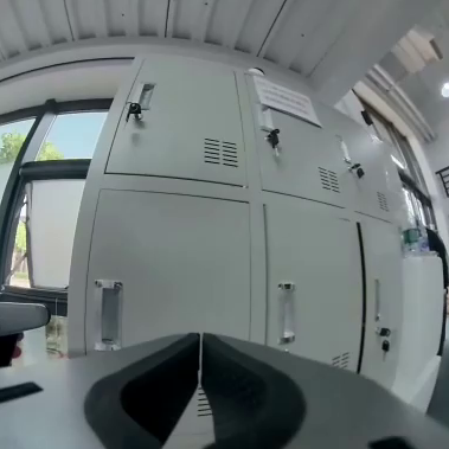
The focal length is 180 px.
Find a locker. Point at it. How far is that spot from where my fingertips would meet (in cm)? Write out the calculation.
Where the fingertips would meet: pixel (188, 331), depth ≈ 10.7 cm
Locker: pixel (168, 262), depth ≈ 26.9 cm
Ahead = object depth - fingertip depth = 26.9 - 10.7 = 16.2 cm
Right of the fingertips ≈ -4.0 cm
Down from the fingertips ≈ -3.0 cm
Total distance = √(ahead² + right² + down²) = √(16.2² + (-4.0)² + (-3.0)²) = 17.0 cm
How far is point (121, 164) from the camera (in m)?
0.283
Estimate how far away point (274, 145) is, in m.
0.327
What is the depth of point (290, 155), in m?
0.363
